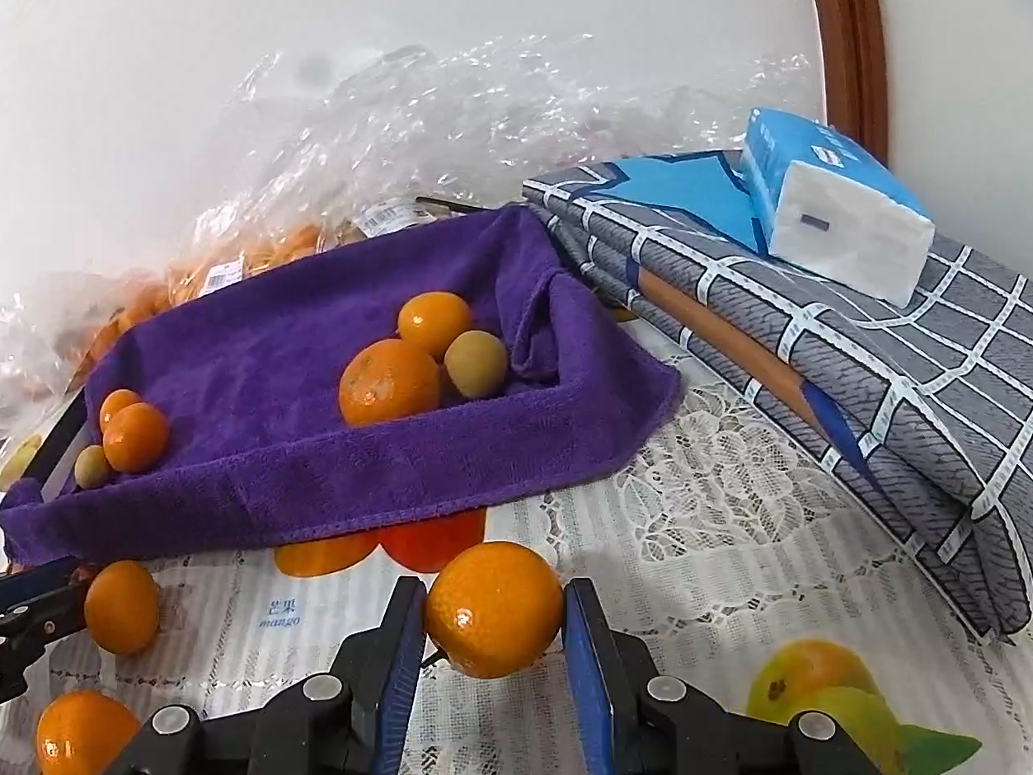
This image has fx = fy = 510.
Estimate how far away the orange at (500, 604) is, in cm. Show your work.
Actual size ≈ 3.1 cm
Edge pixels: (442, 653), (549, 565)
Size in the image = √((549 - 442)² + (653 - 565)²) = 139 px
Depth = focal length × actual size / size in the image = 510 × 3.1 / 139 = 11.4 cm
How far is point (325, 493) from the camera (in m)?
0.166
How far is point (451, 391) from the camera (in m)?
0.205
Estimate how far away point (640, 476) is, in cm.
17.0
